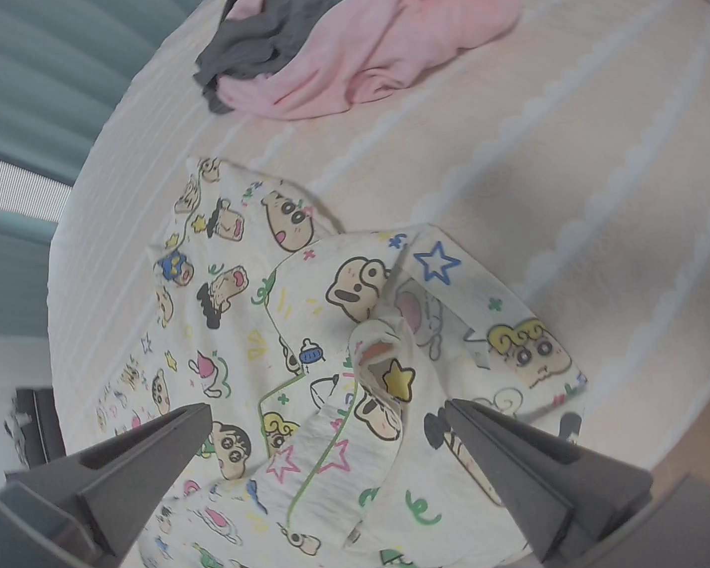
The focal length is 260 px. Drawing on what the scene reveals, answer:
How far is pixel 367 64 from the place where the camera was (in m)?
0.170

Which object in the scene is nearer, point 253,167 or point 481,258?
point 481,258

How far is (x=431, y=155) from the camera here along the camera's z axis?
6.71 inches

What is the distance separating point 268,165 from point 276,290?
0.128m

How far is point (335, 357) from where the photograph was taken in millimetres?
162

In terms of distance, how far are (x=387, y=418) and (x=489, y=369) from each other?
0.062 metres

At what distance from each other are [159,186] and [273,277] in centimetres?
29.2

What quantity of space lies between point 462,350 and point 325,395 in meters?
0.092

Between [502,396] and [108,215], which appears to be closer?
[502,396]

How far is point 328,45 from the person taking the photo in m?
0.164

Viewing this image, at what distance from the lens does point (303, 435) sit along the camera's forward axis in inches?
6.31

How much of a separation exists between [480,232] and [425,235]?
3.4 centimetres

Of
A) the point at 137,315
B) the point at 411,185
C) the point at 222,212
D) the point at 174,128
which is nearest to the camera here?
the point at 411,185

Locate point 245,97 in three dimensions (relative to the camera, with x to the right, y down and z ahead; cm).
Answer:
(-11.4, -20.4, 22.7)

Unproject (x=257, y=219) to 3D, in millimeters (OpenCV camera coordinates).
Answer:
(-71, -47, 179)

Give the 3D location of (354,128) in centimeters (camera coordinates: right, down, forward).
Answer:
(0.2, -12.9, 19.7)

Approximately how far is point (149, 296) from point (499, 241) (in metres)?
0.362

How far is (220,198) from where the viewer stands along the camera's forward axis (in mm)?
218

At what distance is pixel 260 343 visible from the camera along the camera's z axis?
0.636 feet

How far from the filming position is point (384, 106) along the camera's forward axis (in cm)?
19.0

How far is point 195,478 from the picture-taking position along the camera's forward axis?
0.658ft

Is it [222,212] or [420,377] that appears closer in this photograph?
[420,377]

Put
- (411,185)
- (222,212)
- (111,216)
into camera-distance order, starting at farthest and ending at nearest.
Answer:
(111,216)
(222,212)
(411,185)
